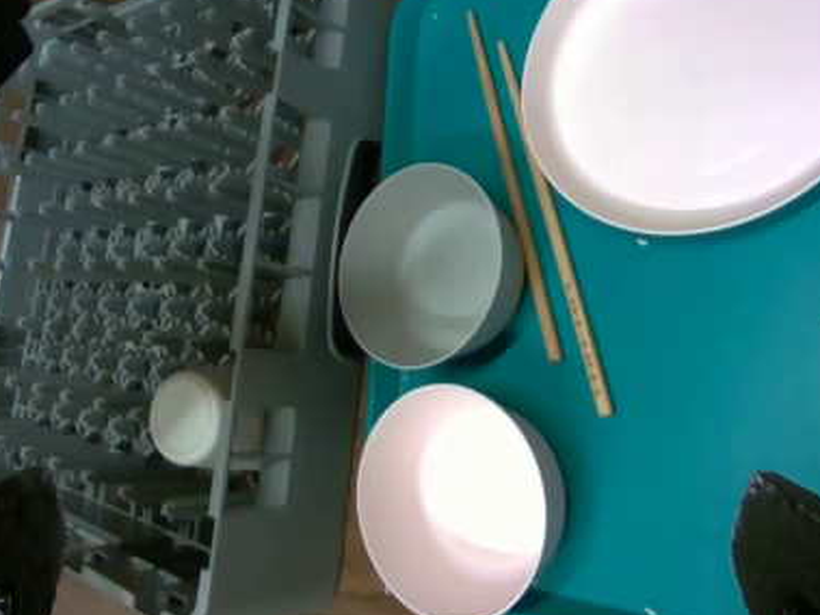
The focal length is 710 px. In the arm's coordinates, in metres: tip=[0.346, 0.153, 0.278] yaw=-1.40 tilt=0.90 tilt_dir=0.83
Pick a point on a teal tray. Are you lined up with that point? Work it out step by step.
Teal tray: at (751, 390)
Going straight down, the gripper lands at: (784, 451)
Offset right in the image ≈ -0.011 m
Offset up in the image ≈ 0.027 m
Image right, in the arm's axes = (cos(yaw), sin(yaw)) = (cos(-1.40), sin(-1.40)) = (0.170, -0.985)
Image up, in the arm's axes = (-sin(yaw), cos(yaw)) = (0.985, 0.170)
Move = offset right · image right + offset up · image up = -0.011 · (0.170, -0.985) + 0.027 · (0.985, 0.170) = (0.025, 0.015) m
Target = tip + move = (0.346, 0.153) + (0.025, 0.015) = (0.371, 0.168) m
Distance to move = √(0.025² + 0.015²) = 0.029 m
Lined up (within 0.02 m)? 0.029 ≥ 0.02, so no
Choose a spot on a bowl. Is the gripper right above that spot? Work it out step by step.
Bowl: at (429, 254)
Going straight down, the gripper lands at: (784, 451)
Offset right in the image ≈ -0.196 m
Offset up in the image ≈ 0.118 m
Image right, in the arm's axes = (cos(yaw), sin(yaw)) = (cos(-1.40), sin(-1.40)) = (0.170, -0.985)
Image up, in the arm's axes = (-sin(yaw), cos(yaw)) = (0.985, 0.170)
Move = offset right · image right + offset up · image up = -0.196 · (0.170, -0.985) + 0.118 · (0.985, 0.170) = (0.083, 0.213) m
Target = tip + move = (0.346, 0.153) + (0.083, 0.213) = (0.429, 0.366) m
Distance to move = √(0.083² + 0.213²) = 0.229 m
Lined up (within 0.02 m)? 0.229 ≥ 0.02, so no
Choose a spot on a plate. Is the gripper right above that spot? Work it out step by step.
Plate: at (717, 48)
Going straight down, the gripper lands at: (784, 451)
Offset right in the image ≈ -0.009 m
Offset up in the image ≈ 0.201 m
Image right, in the arm's axes = (cos(yaw), sin(yaw)) = (cos(-1.40), sin(-1.40)) = (0.170, -0.985)
Image up, in the arm's axes = (-sin(yaw), cos(yaw)) = (0.985, 0.170)
Move = offset right · image right + offset up · image up = -0.009 · (0.170, -0.985) + 0.201 · (0.985, 0.170) = (0.196, 0.043) m
Target = tip + move = (0.346, 0.153) + (0.196, 0.043) = (0.542, 0.196) m
Distance to move = √(0.196² + 0.043²) = 0.201 m
Lined up (within 0.02 m)? 0.201 ≥ 0.02, so no
